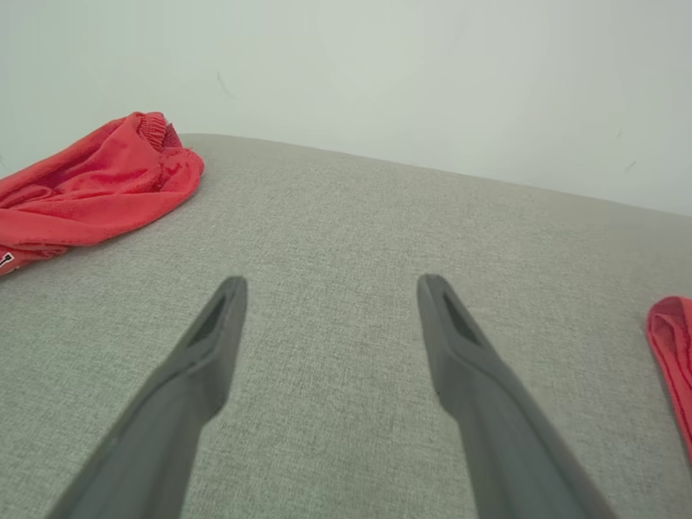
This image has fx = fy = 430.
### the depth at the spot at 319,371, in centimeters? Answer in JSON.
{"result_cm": 21.2}

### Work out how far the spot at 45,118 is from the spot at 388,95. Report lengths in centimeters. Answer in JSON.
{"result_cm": 57.4}

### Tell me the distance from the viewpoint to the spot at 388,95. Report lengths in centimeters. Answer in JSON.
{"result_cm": 59.1}

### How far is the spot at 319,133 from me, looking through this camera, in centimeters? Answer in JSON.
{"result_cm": 63.2}

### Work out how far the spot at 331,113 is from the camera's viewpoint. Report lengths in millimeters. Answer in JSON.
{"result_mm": 615}

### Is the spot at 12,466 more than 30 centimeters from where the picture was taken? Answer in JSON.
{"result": false}

